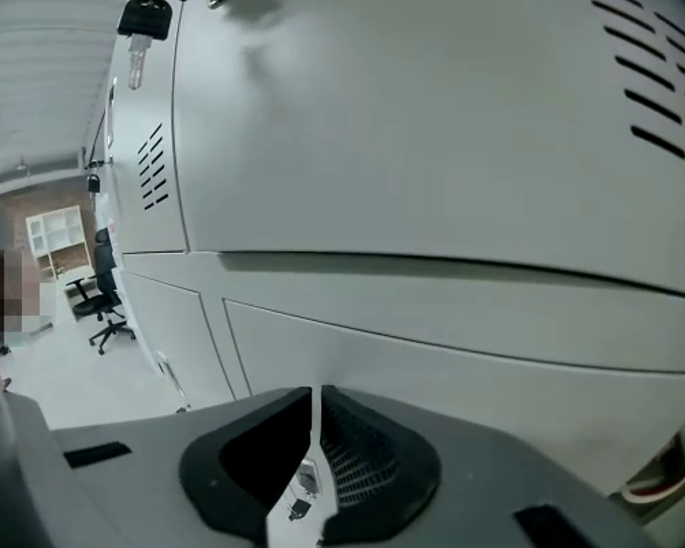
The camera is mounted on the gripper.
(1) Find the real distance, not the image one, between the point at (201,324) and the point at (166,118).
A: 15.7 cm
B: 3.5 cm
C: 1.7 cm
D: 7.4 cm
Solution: A
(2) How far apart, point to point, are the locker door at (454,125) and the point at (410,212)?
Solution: 2.6 cm
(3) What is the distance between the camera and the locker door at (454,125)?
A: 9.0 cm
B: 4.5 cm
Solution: B
